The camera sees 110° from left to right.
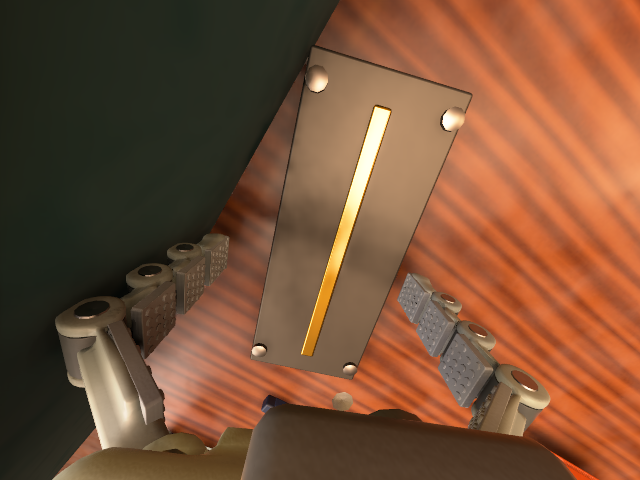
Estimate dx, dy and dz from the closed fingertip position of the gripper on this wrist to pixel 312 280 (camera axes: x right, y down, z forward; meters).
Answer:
(-0.004, 0.010, 0.012)

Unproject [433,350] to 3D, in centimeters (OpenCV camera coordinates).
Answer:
(5.6, 5.4, 11.1)

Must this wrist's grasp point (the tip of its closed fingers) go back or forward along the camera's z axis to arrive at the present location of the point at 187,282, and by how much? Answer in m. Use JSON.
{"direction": "back", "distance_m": 0.050}

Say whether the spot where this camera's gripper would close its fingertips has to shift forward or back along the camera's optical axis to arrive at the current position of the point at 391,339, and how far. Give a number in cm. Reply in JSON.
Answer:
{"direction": "forward", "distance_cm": 4.5}

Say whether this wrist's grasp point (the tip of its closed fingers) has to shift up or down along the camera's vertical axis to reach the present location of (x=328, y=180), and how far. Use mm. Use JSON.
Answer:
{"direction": "up", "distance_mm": 55}

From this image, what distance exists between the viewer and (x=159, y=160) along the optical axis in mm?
63

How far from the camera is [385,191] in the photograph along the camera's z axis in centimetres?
13.8

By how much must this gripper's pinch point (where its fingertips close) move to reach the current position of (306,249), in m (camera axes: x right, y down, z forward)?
(-0.008, -0.013, 0.004)

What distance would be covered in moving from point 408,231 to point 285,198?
8.2 cm

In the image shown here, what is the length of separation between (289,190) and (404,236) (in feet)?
0.262

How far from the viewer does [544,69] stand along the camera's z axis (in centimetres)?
12.6

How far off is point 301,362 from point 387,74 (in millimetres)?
207

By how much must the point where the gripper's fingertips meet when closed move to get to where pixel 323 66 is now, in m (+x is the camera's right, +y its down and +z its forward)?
(0.003, -0.109, -0.032)

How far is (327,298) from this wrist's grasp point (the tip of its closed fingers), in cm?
2.9

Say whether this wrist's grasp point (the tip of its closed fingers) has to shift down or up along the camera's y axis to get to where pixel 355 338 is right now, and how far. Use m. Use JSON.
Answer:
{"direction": "down", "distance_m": 0.058}

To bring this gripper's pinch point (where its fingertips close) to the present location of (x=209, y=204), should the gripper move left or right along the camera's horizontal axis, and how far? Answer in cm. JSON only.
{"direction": "left", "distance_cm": 5.9}

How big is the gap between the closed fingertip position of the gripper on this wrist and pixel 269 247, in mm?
42

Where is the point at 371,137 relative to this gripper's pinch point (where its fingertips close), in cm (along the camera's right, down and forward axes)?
(3.0, -7.7, -2.1)

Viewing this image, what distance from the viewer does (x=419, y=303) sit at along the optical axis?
13.0 centimetres

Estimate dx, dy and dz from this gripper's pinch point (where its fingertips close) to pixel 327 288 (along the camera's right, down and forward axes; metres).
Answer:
(0.007, 0.015, 0.013)
